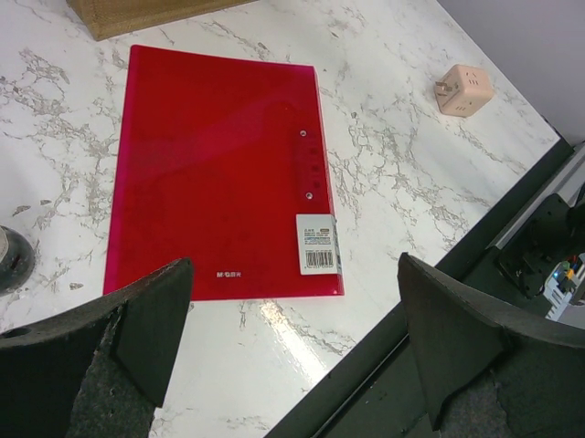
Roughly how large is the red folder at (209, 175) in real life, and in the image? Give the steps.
True size ≈ 23.7 cm
Edge pixels: (117, 169), (328, 184)
Size in pixels = sqrt((328 - 117)^2 + (184 - 169)^2) = 212 px
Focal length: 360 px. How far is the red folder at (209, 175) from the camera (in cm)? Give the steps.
Depth = focal length * true size / size in pixels = 360 * 23.7 / 212 = 40.2 cm
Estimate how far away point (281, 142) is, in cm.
44.6
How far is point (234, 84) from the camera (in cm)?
45.9
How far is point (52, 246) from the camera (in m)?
0.333
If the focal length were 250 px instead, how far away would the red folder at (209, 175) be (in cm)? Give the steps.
Depth = focal length * true size / size in pixels = 250 * 23.7 / 212 = 27.9 cm
